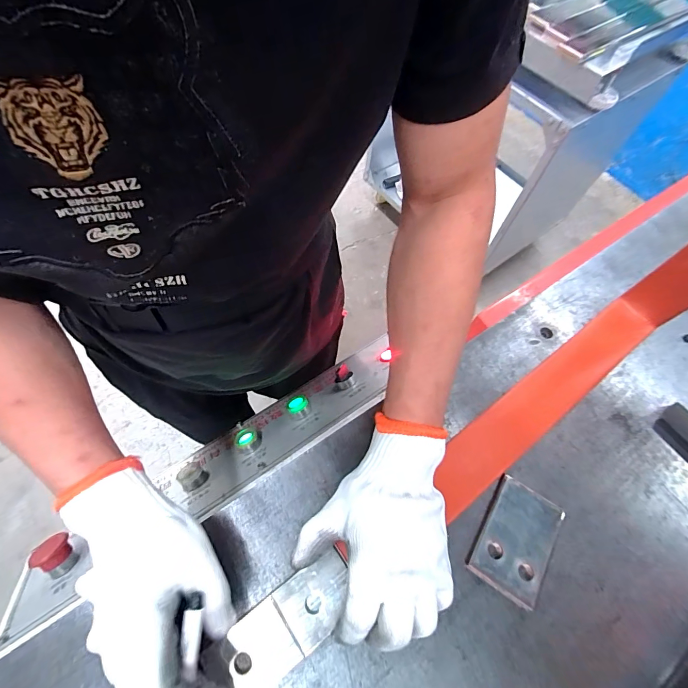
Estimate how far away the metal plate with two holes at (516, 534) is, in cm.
32.3
